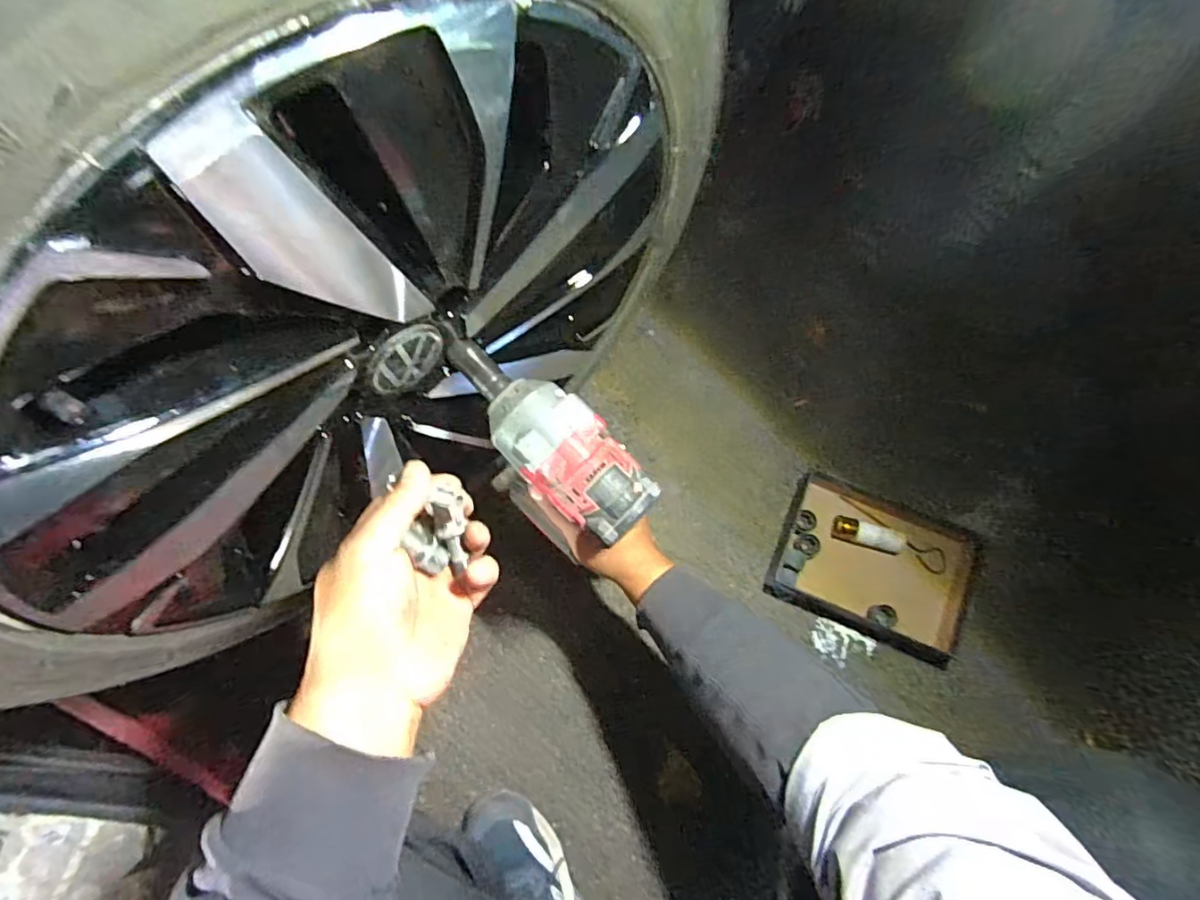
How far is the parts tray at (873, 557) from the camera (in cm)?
70.6
